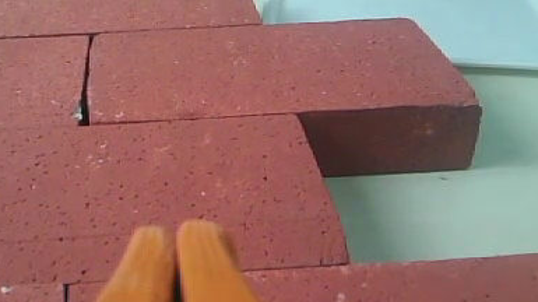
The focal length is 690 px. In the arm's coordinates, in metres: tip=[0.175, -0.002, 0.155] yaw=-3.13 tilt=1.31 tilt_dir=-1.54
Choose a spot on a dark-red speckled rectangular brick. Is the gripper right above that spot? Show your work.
Dark-red speckled rectangular brick: pixel (31, 206)
Spot straight below the gripper: below the picture
Error right in the picture ≈ -0.078 m
Error up in the picture ≈ 0.164 m
Picture right, in the arm's axes = (cos(yaw), sin(yaw)) = (cos(-3.13), sin(-3.13)) = (-1.000, -0.012)
Picture up, in the arm's axes = (-sin(yaw), cos(yaw)) = (0.012, -1.000)
Move = error right * picture right + error up * picture up = -0.078 * (-1.000, -0.012) + 0.164 * (0.012, -1.000) = (0.080, -0.163) m
New position = tip + move = (0.175, -0.002) + (0.080, -0.163) = (0.255, -0.165) m
Distance to move = sqrt(0.080^2 + (-0.163)^2) = 0.182 m
Lined up (within 0.02 m)? 0.182 >= 0.02, so no
